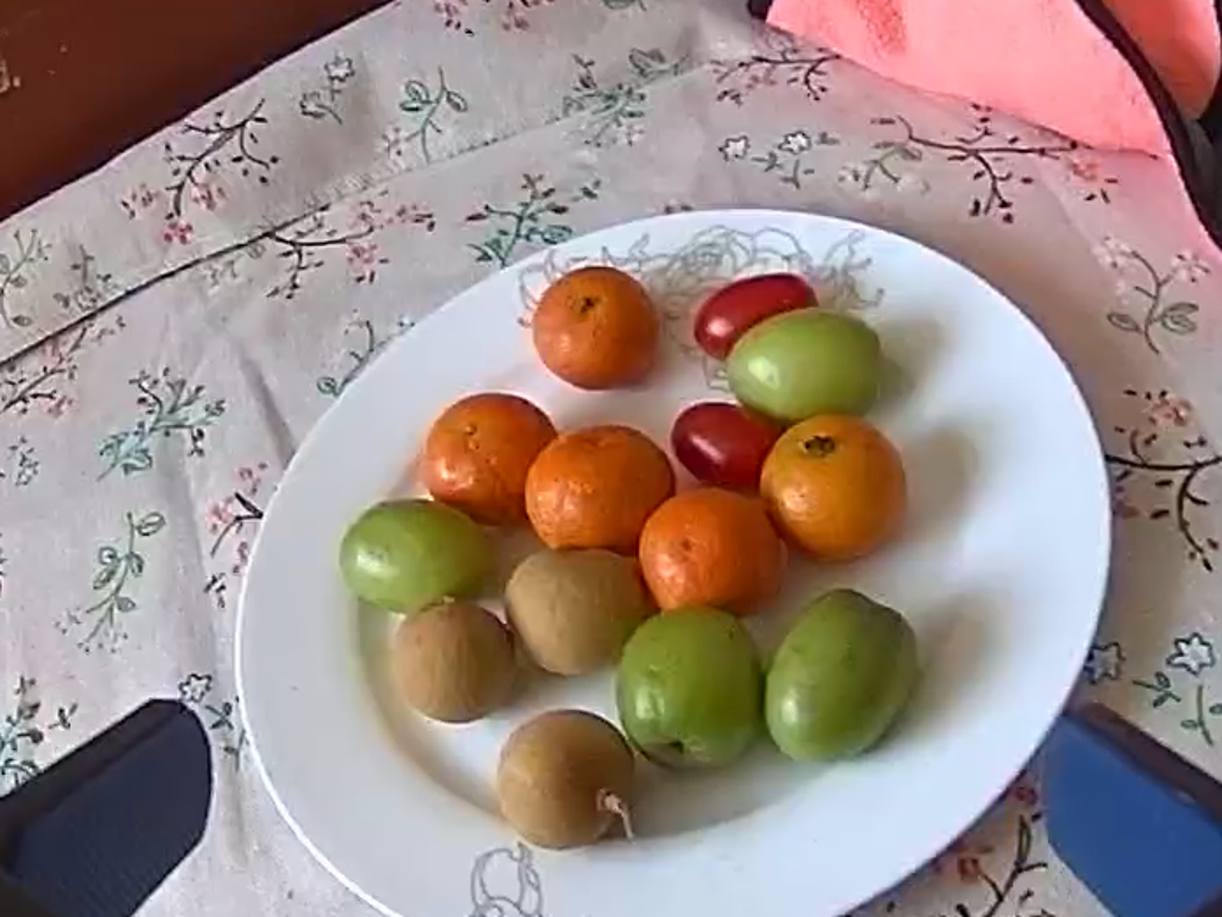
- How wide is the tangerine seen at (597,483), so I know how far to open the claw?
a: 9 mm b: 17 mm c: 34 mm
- c
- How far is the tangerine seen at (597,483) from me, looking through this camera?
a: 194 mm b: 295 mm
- b
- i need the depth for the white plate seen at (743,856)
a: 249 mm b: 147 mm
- a
